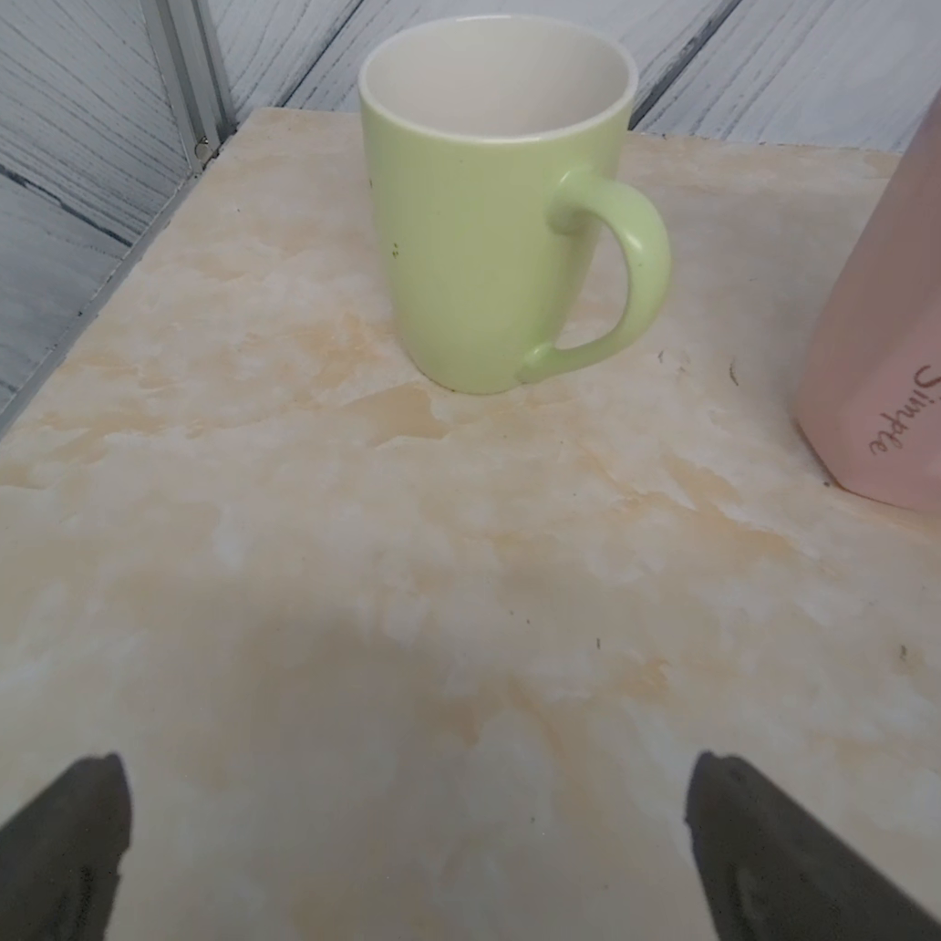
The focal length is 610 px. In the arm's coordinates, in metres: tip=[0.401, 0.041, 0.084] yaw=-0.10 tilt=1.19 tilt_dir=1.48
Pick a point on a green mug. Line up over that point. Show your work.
Green mug: pixel (487, 225)
Where the gripper would land: (398, 853)
Offset right in the picture ≈ 0.029 m
Offset up in the picture ≈ 0.126 m
Picture right, in the arm's axes = (cos(yaw), sin(yaw)) = (cos(-0.10), sin(-0.10)) = (0.995, -0.100)
Picture up, in the arm's axes = (-sin(yaw), cos(yaw)) = (0.100, 0.995)
Move = offset right · picture right + offset up · picture up = 0.029 · (0.995, -0.100) + 0.126 · (0.100, 0.995) = (0.041, 0.122) m
Target = tip + move = (0.401, 0.041) + (0.041, 0.122) = (0.442, 0.163) m
Length of the move = √(0.041² + 0.122²) = 0.129 m
Lined up before moving (within 0.02 m)? 0.129 ≥ 0.02, so no
